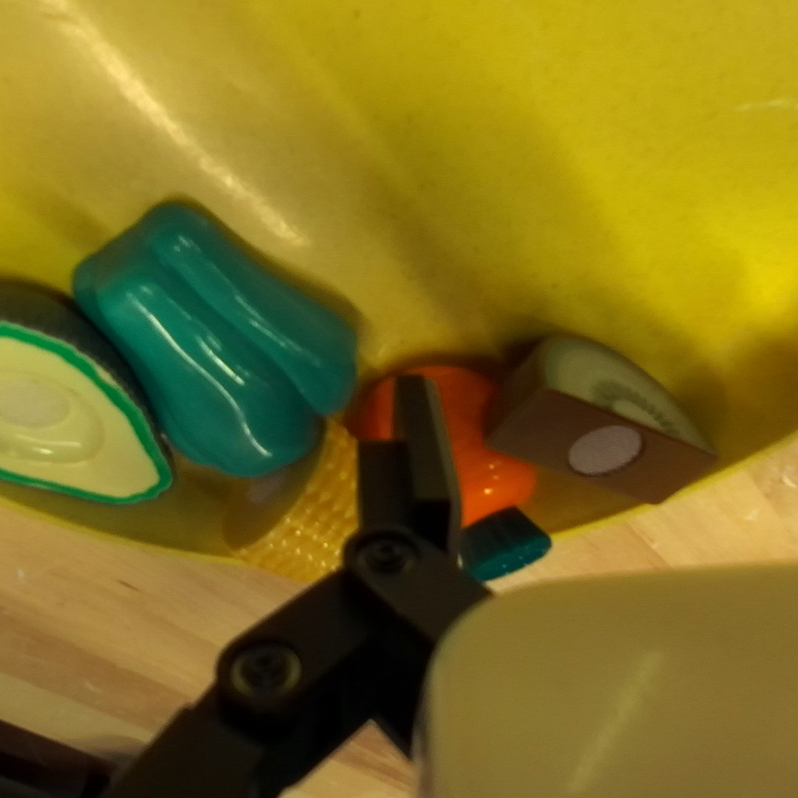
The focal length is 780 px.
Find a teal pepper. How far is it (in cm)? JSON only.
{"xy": [239, 350], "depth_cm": 15.5}
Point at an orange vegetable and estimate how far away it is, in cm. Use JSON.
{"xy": [494, 475], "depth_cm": 16.9}
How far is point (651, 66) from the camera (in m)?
0.137
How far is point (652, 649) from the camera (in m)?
0.070
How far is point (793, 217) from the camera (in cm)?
15.8
